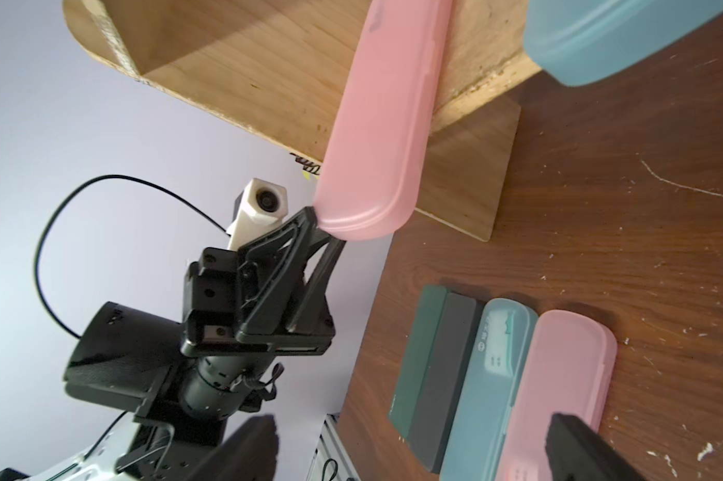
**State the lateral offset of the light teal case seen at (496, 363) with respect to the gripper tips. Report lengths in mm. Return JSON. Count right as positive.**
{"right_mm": 105}

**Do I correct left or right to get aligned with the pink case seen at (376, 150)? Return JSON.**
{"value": "left"}

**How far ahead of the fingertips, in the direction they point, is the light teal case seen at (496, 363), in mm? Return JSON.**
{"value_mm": 223}

